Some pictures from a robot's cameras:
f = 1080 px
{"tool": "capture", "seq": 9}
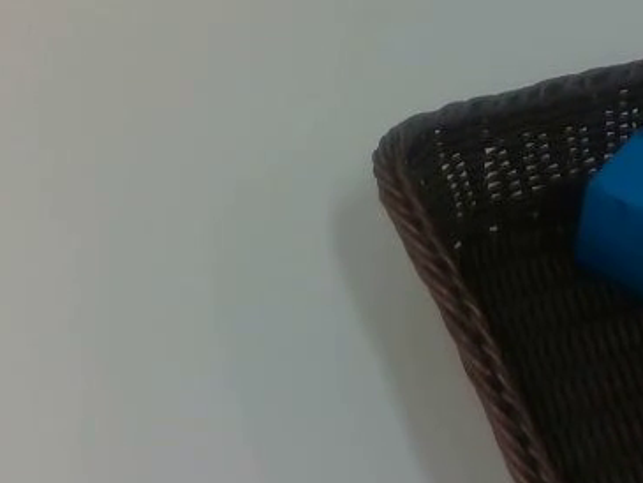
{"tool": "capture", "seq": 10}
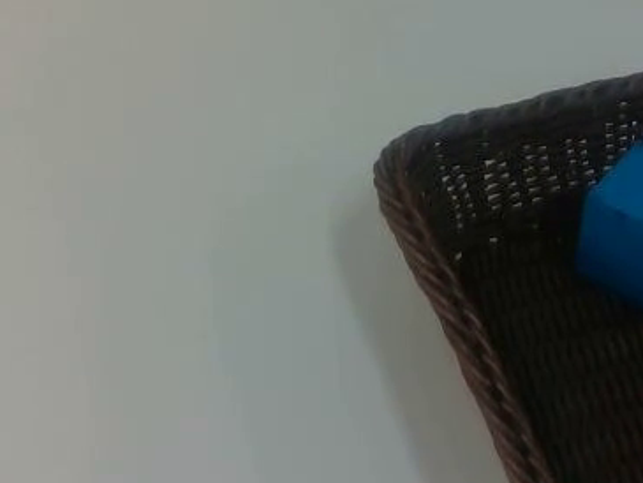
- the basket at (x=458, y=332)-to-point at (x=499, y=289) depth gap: 9.2 cm
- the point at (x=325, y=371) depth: 50.3 cm
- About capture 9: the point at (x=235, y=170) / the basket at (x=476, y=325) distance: 21.4 cm
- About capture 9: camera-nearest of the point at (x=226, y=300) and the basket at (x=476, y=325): The basket at (x=476, y=325)
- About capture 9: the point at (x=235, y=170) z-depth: 59.9 cm
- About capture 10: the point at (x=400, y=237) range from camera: 47.8 cm
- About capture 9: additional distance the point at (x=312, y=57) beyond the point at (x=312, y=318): 14.8 cm
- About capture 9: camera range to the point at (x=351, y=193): 58.2 cm
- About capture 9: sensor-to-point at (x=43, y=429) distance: 48.4 cm
